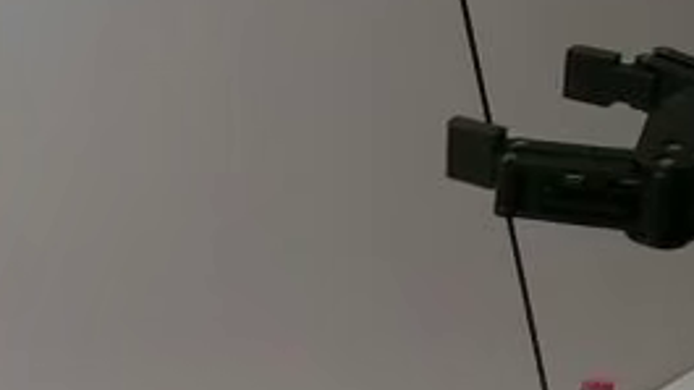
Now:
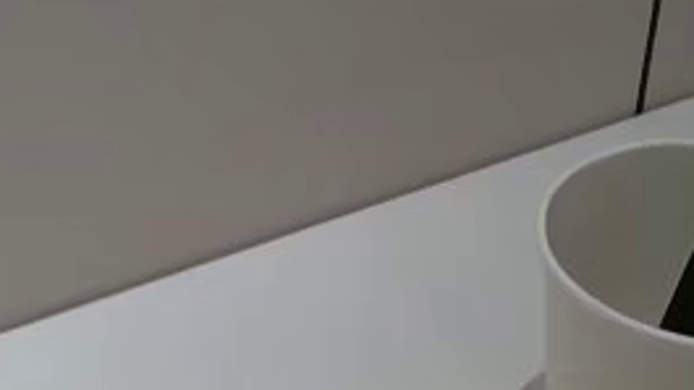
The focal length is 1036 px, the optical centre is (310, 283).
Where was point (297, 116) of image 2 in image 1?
out of view
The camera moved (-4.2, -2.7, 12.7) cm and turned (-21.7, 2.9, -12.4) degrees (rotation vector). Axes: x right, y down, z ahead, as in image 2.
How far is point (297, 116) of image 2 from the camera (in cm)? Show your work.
Match in image 1: out of view, so can't triangulate
Depth ≈ 42.5 cm
